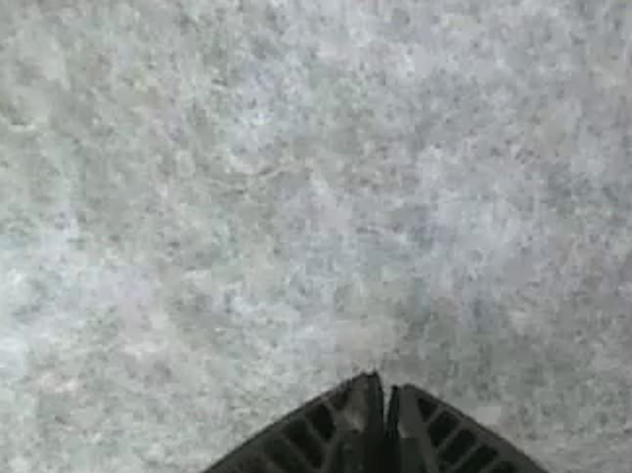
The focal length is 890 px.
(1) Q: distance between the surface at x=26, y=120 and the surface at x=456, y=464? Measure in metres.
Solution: 0.080 metres.
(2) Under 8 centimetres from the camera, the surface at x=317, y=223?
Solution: No.
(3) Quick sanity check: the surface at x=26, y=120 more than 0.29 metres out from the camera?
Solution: No.
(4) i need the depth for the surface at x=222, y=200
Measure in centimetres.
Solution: 13.3 centimetres.
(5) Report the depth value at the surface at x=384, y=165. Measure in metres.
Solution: 0.131 metres.
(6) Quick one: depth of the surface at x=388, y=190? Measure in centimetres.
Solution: 13.0 centimetres.
